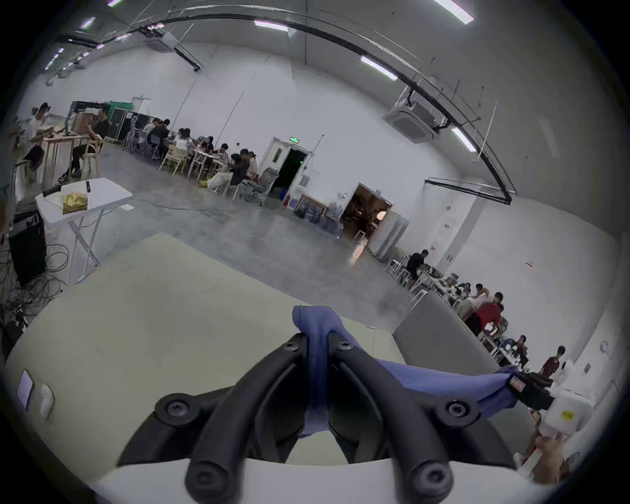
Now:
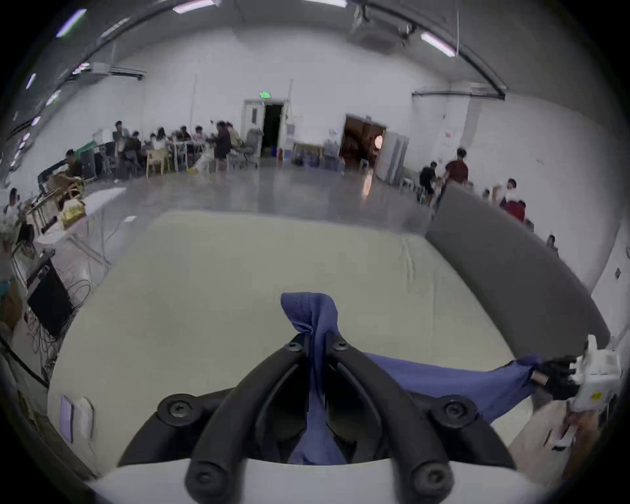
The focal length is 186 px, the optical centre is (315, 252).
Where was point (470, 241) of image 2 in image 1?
[435, 347]
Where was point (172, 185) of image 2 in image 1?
[178, 190]
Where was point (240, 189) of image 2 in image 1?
[237, 221]
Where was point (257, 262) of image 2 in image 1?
[225, 319]
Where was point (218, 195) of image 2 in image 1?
[215, 220]
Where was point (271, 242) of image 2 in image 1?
[244, 301]
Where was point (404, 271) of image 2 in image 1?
hidden
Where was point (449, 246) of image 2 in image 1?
[414, 347]
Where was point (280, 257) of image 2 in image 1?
[248, 321]
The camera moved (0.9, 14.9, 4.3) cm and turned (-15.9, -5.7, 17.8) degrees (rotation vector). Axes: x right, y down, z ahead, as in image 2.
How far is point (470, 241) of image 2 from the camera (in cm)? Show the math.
Match in image 1: (435, 347)
Lens distortion: too large to triangulate
Estimated depth ≈ 92.9 cm
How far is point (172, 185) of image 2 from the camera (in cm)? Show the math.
Match in image 1: (178, 190)
Lens distortion: too large to triangulate
Estimated depth ≈ 315.9 cm
